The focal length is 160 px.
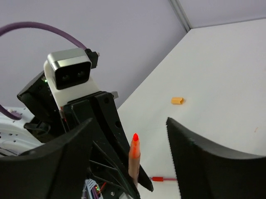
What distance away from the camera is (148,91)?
0.709 m

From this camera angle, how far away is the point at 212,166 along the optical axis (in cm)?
6.7

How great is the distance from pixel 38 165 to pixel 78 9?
0.718 m

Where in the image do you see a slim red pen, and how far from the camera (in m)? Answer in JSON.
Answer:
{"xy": [164, 179], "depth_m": 0.399}

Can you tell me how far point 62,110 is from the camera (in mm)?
190

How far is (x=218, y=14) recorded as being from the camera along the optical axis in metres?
0.691

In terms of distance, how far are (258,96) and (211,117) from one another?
0.116 metres

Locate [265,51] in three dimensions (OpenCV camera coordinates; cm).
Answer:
(37.8, -13.6, 45.7)

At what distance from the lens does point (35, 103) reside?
233 mm

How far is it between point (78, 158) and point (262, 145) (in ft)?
1.198

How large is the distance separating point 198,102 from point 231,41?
28.2 centimetres

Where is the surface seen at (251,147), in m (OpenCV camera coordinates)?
(0.244, 0.096, 0.328)

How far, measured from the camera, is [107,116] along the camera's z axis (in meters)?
0.196

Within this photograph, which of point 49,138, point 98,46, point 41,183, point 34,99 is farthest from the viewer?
point 98,46

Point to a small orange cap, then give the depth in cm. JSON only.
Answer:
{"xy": [177, 100], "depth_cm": 53.3}

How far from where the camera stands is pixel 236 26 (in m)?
0.617

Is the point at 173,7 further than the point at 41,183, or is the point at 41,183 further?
the point at 173,7

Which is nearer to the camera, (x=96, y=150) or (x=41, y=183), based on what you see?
(x=41, y=183)

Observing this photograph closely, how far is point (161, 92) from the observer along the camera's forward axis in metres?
0.641
